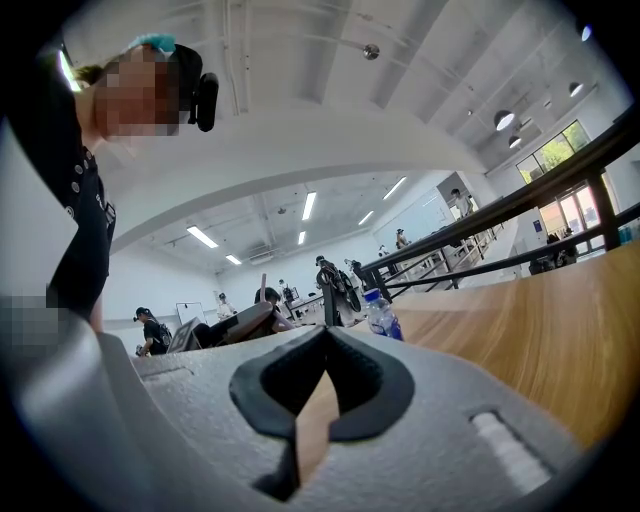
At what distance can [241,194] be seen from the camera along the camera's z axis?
58.52 inches

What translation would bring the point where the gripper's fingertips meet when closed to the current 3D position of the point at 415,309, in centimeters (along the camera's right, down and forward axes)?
(42.7, 20.7, 48.7)

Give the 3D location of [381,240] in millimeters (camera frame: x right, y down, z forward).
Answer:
(2386, -458, 5837)

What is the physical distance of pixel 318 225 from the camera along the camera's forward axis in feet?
18.498

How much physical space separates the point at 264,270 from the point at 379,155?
499.3 centimetres

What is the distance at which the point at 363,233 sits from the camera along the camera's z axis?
5950 mm

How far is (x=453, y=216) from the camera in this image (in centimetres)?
384.3

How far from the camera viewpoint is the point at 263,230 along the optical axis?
192.52 inches

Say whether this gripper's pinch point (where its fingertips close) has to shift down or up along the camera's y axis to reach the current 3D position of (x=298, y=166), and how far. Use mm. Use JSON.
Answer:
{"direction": "up", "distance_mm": 997}

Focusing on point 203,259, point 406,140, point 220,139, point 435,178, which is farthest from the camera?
point 203,259

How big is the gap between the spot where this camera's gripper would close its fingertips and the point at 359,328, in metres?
0.693

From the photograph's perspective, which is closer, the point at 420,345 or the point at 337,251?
the point at 420,345

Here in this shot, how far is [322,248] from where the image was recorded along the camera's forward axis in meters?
5.621

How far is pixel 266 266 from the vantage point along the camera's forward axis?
5381mm

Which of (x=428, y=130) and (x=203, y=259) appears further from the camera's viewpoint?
(x=203, y=259)

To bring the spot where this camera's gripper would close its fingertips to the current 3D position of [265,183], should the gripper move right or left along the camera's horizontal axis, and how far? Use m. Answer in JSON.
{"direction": "left", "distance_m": 0.603}

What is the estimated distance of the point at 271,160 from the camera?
1.484 metres

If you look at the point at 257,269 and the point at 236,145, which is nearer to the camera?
the point at 236,145

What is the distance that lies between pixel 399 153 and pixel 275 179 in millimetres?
2013

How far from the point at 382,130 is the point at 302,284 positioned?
4.918 m

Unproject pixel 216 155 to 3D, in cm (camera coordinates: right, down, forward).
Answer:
(-121.3, -110.8, 135.4)

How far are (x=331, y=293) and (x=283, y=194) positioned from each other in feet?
10.927

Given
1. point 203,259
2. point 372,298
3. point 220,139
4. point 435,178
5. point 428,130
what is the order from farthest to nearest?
1. point 203,259
2. point 435,178
3. point 428,130
4. point 220,139
5. point 372,298

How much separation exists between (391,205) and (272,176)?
17.072ft

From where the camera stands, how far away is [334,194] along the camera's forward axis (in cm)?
447.2

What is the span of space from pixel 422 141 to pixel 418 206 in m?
2.692

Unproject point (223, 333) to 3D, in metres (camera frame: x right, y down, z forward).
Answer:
(-0.140, 0.116, 0.177)
